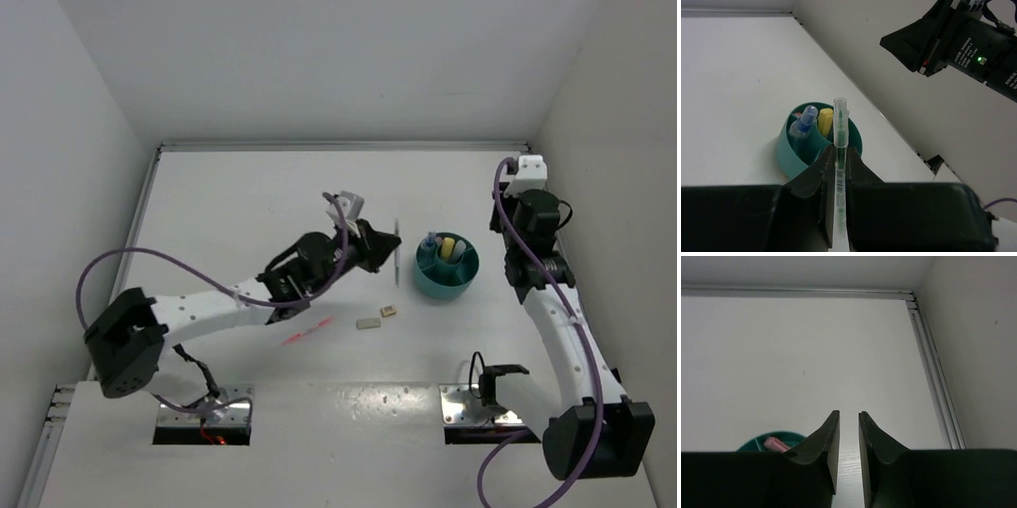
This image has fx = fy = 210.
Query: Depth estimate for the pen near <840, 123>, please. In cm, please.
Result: about 14.8cm
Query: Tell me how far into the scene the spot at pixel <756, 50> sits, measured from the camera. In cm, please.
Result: about 52.5cm
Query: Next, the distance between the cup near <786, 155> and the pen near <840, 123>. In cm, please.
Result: about 21.1cm
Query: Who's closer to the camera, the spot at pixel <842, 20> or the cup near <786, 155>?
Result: the cup near <786, 155>
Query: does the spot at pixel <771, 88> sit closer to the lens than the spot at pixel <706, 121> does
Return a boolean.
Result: false
